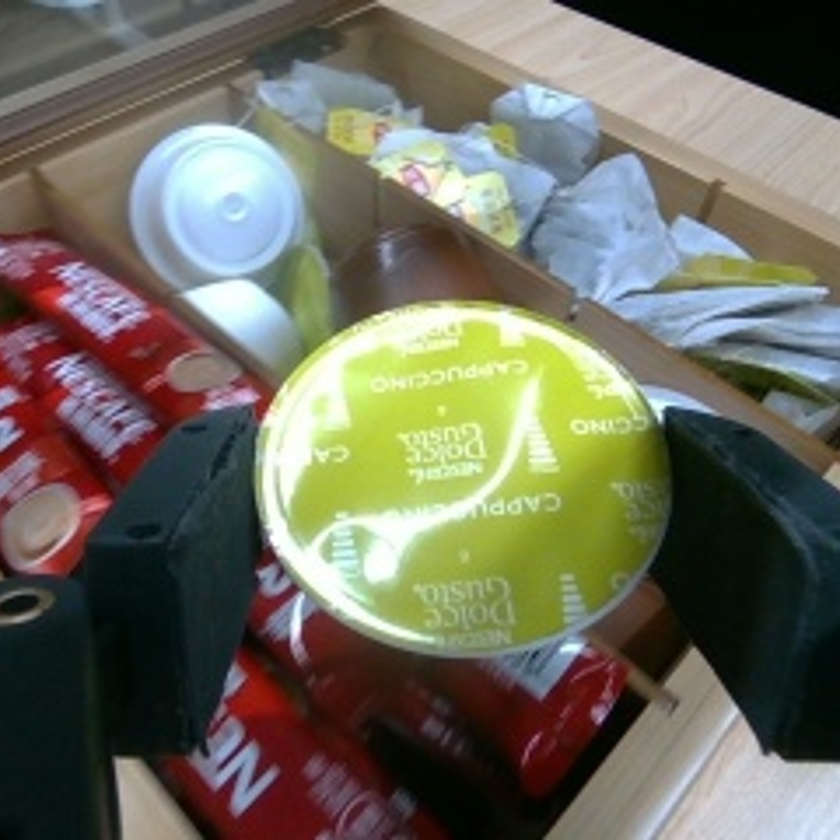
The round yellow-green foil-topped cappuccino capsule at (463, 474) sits 8.7 centimetres from the camera.
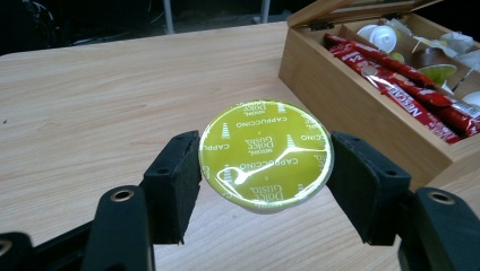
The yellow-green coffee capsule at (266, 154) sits 8.5 centimetres from the camera.
